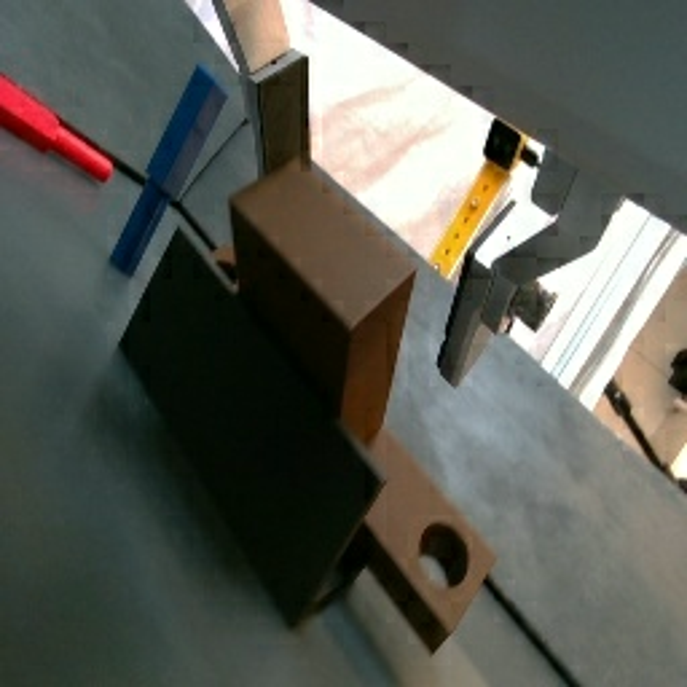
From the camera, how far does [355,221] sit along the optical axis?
13.9 centimetres

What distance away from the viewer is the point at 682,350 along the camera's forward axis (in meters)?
4.131

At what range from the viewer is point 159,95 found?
1.574 ft

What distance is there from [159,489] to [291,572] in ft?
0.157

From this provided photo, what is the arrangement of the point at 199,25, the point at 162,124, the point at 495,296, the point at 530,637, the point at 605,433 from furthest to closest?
the point at 199,25 > the point at 162,124 > the point at 605,433 > the point at 530,637 > the point at 495,296

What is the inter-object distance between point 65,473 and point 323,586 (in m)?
0.086

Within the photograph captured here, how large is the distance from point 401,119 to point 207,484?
0.560 meters

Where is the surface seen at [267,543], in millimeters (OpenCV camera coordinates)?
(-23, 50, 142)

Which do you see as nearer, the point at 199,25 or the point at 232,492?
the point at 232,492

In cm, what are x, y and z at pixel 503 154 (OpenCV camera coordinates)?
(20.8, -17.9, 51.9)

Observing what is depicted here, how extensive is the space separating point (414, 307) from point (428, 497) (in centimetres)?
30.8

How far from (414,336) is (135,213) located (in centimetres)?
28.7

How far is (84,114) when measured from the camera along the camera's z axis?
1.292ft

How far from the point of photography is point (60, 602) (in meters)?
0.089

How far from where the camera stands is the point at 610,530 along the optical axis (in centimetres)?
35.7

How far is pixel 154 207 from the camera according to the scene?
0.798 ft

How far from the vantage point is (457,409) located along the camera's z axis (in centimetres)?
40.1

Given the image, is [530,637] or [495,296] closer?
[495,296]

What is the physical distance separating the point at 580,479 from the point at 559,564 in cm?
7.6

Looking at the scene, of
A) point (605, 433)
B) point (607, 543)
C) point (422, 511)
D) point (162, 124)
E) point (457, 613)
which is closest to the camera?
point (457, 613)

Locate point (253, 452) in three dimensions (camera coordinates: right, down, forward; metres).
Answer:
(-0.029, 0.028, 0.149)

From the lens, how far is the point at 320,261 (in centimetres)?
13.0

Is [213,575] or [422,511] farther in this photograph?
[422,511]
